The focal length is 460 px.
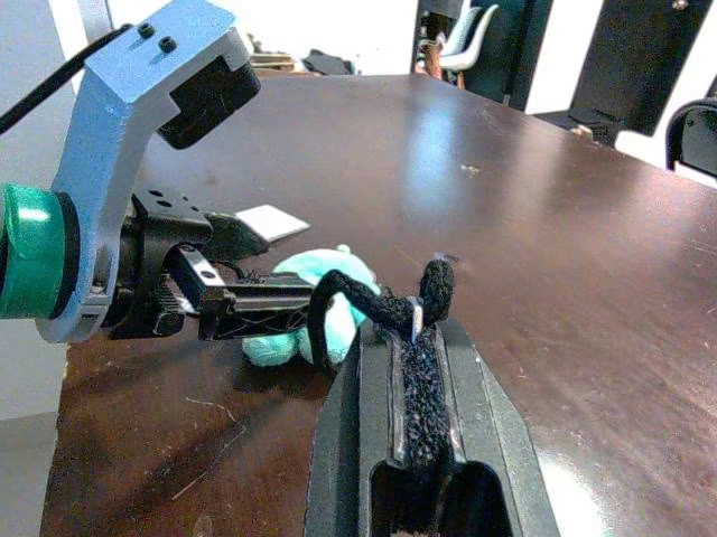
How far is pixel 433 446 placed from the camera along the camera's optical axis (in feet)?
0.227

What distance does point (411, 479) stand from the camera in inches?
2.70

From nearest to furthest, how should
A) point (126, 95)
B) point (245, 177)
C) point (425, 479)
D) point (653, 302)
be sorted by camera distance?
1. point (425, 479)
2. point (126, 95)
3. point (653, 302)
4. point (245, 177)

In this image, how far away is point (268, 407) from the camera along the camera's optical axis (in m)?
0.237

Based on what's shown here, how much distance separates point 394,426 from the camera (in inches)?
2.80

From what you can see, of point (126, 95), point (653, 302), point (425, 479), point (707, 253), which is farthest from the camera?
point (707, 253)

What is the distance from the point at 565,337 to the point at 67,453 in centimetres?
28.5

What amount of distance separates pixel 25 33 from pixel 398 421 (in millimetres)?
706

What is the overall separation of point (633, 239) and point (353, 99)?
557 millimetres

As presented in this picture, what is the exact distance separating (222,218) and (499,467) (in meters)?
0.202

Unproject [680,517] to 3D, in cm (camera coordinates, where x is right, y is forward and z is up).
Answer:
(13.8, 19.4, -10.8)

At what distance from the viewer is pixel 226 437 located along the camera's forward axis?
8.70 inches

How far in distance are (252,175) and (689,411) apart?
1.406 ft

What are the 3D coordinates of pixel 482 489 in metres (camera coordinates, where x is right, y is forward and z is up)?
(0.018, 0.066, -0.033)

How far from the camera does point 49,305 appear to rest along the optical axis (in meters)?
0.163

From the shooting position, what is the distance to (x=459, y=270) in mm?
359

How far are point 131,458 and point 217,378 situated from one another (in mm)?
57

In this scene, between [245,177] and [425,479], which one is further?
[245,177]

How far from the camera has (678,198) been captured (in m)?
0.508

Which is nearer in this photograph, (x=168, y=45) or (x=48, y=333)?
(x=168, y=45)

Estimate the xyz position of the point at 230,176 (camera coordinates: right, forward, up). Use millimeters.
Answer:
(-138, 493, 96)

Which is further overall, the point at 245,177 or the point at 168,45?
the point at 245,177

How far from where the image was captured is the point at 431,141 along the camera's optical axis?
2.093 feet
